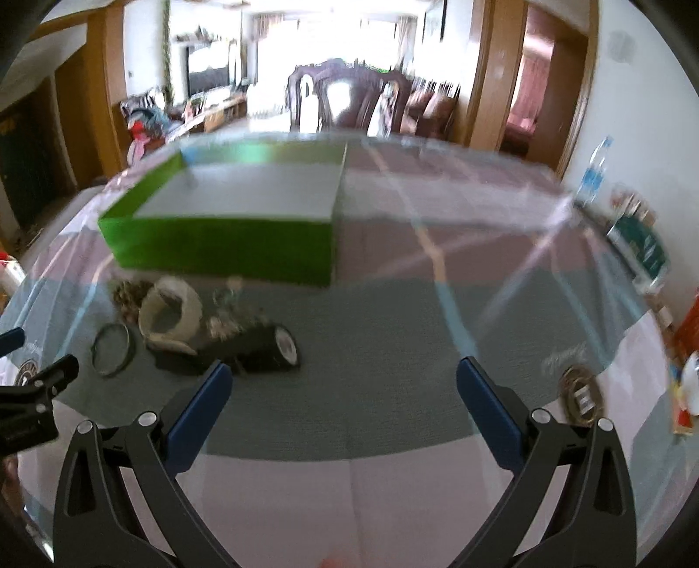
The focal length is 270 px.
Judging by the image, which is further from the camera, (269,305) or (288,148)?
(288,148)

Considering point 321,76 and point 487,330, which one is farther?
point 321,76

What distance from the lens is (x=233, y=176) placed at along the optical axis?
0.38 metres

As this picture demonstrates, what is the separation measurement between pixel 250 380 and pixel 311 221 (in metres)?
0.13

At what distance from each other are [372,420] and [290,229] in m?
0.16

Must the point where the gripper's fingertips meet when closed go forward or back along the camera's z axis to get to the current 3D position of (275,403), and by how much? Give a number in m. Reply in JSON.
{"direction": "forward", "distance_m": 0.044}

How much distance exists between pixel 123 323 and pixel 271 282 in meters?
0.17

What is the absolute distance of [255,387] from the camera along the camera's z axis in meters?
0.18

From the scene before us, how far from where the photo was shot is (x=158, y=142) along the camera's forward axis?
6.835ft

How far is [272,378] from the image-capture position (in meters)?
0.19

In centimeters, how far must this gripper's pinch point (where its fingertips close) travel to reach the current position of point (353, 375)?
7.2

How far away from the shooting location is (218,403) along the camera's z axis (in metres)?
0.09

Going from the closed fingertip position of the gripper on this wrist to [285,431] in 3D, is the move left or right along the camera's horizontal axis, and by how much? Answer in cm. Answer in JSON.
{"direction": "left", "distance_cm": 4.2}

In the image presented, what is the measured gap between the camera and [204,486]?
0.12 meters

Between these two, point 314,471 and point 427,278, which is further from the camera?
point 427,278

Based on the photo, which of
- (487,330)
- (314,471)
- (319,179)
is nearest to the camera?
(314,471)

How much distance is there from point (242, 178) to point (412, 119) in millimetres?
2456

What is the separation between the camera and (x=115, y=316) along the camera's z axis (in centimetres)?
20.4

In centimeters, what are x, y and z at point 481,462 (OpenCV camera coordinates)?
(9.8, 12.8, 14.4)

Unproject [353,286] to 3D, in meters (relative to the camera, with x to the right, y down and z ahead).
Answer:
(0.008, 0.002, 0.255)

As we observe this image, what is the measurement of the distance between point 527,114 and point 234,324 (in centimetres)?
618.3

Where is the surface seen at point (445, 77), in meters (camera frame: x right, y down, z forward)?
(1.165, -2.395, 2.281)

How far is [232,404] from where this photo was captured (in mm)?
168

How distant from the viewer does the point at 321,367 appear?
0.644ft

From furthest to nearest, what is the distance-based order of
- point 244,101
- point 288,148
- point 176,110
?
point 244,101 → point 176,110 → point 288,148

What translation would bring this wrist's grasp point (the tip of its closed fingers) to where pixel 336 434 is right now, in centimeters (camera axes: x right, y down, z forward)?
(-0.7, 6.5, 3.2)

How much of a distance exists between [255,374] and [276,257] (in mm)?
102
